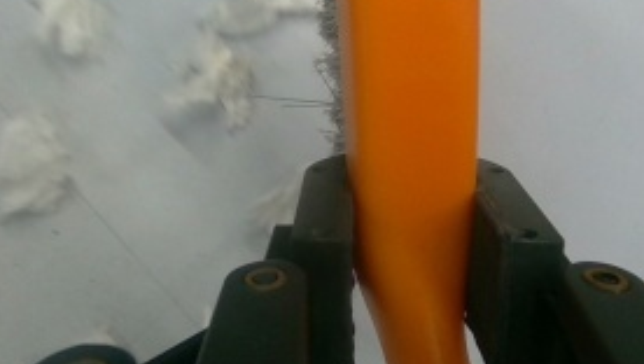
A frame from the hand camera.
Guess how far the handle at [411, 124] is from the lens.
3.3 inches, roughly.
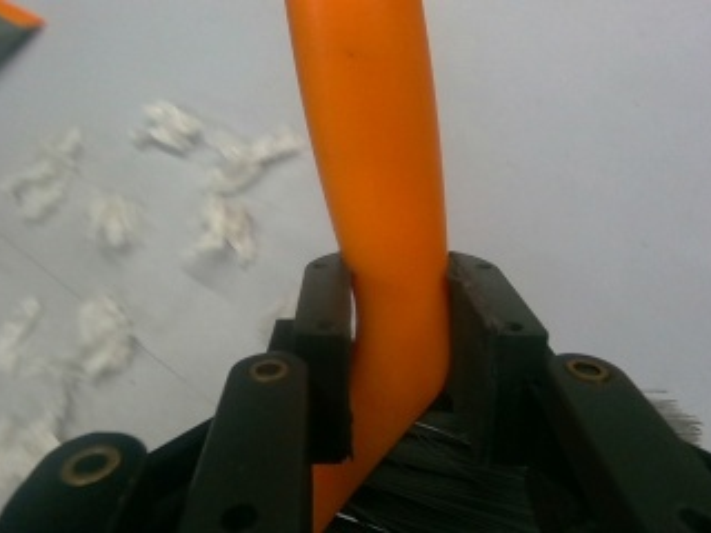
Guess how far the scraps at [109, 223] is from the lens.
10.9 inches, roughly.
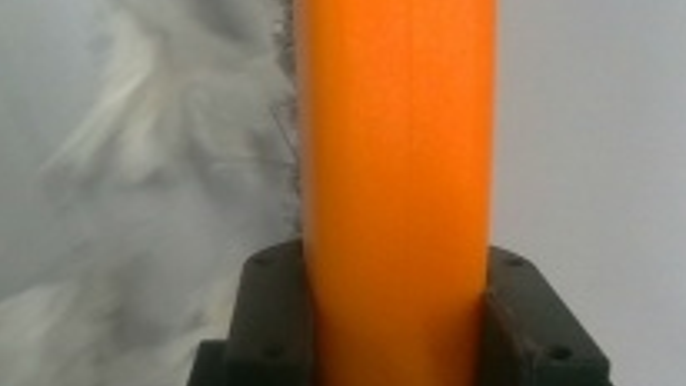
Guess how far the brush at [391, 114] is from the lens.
3.3 inches, roughly.
